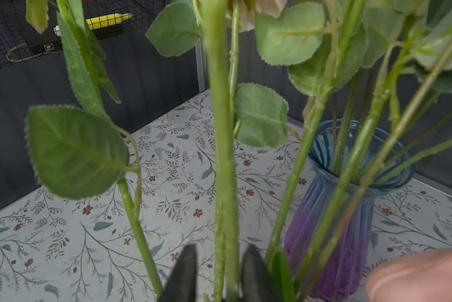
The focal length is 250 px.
**If the camera pans left, does the blue vase near (338, 283) leave the frame later or earlier than whatever is at the centre right now?
A) later B) earlier**
B)

**Relative to the blue vase near (338, 283), is a rightward gripper move in the camera view a move away from or toward it?
A) away from B) toward**
B)

